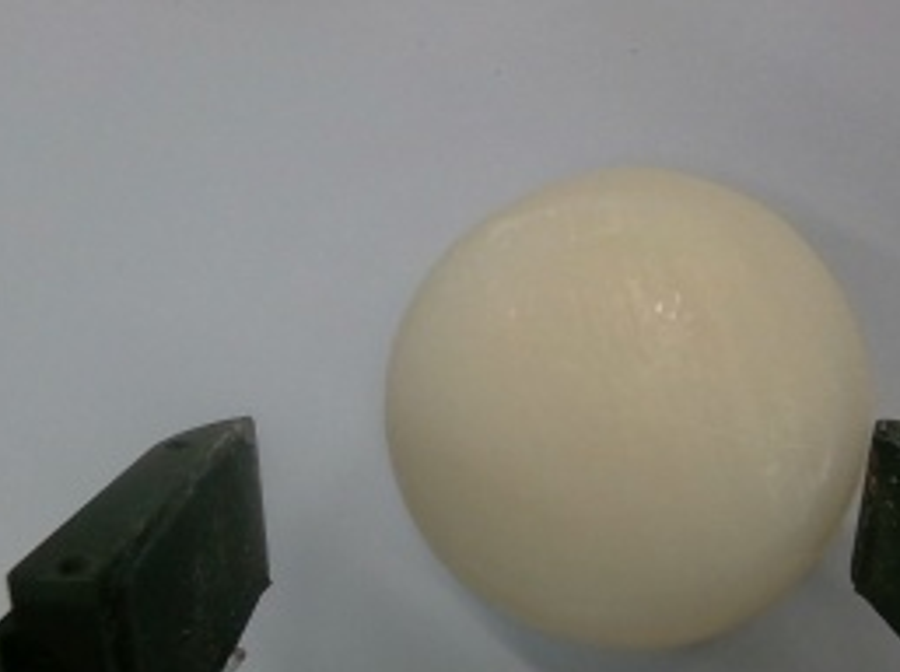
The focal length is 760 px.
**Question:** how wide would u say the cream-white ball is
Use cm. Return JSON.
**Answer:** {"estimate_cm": 6.5}

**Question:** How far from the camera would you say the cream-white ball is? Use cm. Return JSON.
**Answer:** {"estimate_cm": 9.3}

